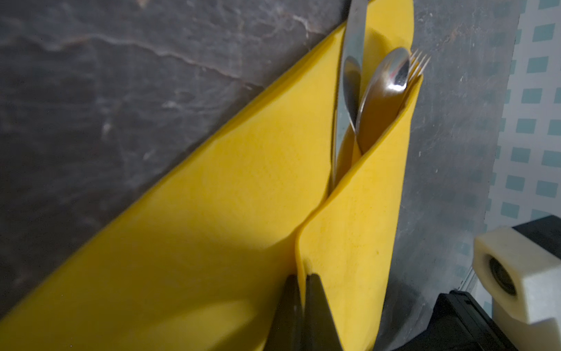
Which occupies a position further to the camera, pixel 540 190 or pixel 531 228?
pixel 540 190

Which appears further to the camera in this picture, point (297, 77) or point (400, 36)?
point (400, 36)

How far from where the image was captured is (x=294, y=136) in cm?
8.1

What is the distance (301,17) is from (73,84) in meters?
0.067

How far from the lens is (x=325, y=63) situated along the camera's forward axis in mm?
84

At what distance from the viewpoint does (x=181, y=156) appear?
2.52 inches

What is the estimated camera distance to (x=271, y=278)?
0.087m

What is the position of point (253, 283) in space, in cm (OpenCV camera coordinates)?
(-0.9, 3.4, 8.3)

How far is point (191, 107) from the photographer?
0.205ft

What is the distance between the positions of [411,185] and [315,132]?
0.408 ft

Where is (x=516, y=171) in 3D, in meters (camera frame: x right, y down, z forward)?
(0.532, -0.008, 0.472)

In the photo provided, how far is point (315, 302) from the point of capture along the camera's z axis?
0.079 metres

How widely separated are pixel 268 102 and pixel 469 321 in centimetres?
19.2

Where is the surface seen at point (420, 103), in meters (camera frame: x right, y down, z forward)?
(0.103, -0.049, 0.157)

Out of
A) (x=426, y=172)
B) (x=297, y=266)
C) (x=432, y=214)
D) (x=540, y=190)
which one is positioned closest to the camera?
(x=297, y=266)

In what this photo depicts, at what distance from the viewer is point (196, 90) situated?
6.2 cm

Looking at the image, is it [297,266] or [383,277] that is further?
[383,277]

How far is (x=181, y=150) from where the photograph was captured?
6.4 cm

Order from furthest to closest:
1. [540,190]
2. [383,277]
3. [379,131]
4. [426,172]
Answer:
[540,190] > [426,172] > [383,277] > [379,131]

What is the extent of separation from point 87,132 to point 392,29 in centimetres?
13.1

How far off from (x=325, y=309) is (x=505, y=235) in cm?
11.5

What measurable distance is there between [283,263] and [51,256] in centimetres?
6.2

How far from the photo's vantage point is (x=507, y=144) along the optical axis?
1.567 ft
